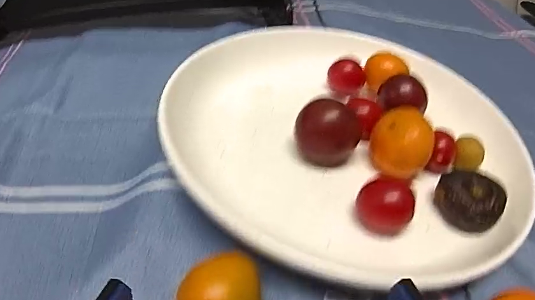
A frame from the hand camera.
<question>Depth estimate for the red tomato, please. (in centimeters) Number only.</question>
<answer>19.6</answer>
<question>What's the actual width across the dark red plum? (in centimeters) Number only.</question>
<answer>3.8</answer>
<question>the dark wrinkled fruit vs the blue striped tablecloth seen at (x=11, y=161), which is further away</question>
<answer>blue striped tablecloth</answer>
<question>Does the width of the red tomato exceed 6 centimetres? (yes/no)</question>
<answer>no</answer>
<question>Tell me the distance between the camera and the white plate. (in centimeters) Number only.</question>
<answer>27.0</answer>
